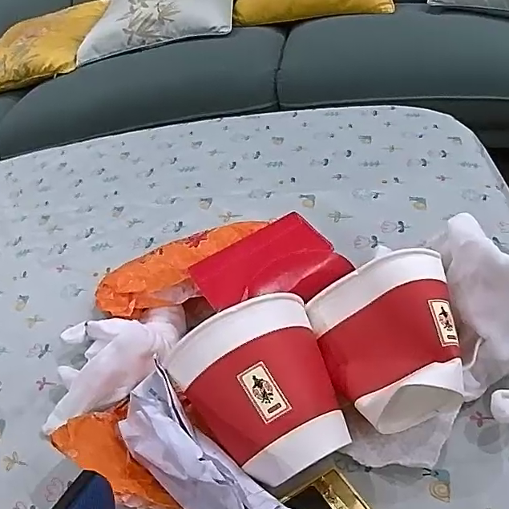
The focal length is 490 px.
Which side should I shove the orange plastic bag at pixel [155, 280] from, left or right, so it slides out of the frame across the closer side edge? right
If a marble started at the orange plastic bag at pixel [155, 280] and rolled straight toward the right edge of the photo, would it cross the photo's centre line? yes
